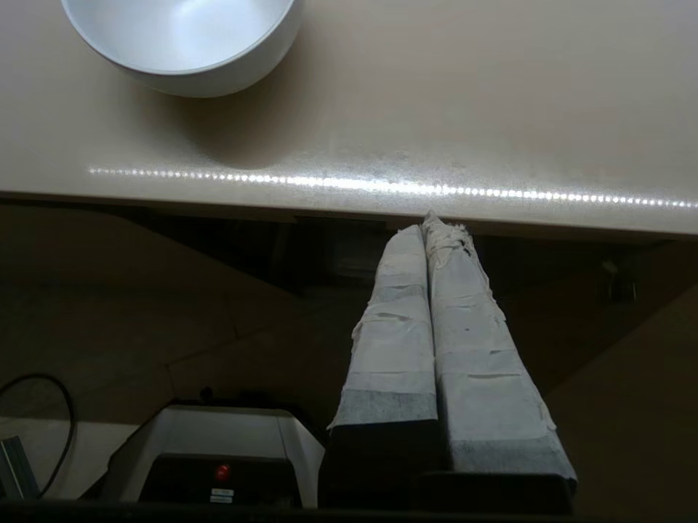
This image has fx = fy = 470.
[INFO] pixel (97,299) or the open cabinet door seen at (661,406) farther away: Pixel (97,299)
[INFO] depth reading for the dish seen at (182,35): 27.2 cm
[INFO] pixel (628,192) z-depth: 25.6 cm
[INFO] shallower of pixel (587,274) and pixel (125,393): Pixel (587,274)
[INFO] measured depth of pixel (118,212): 31.2 cm
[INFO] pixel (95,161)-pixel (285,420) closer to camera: Pixel (95,161)
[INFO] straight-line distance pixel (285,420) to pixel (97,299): 65.2 cm
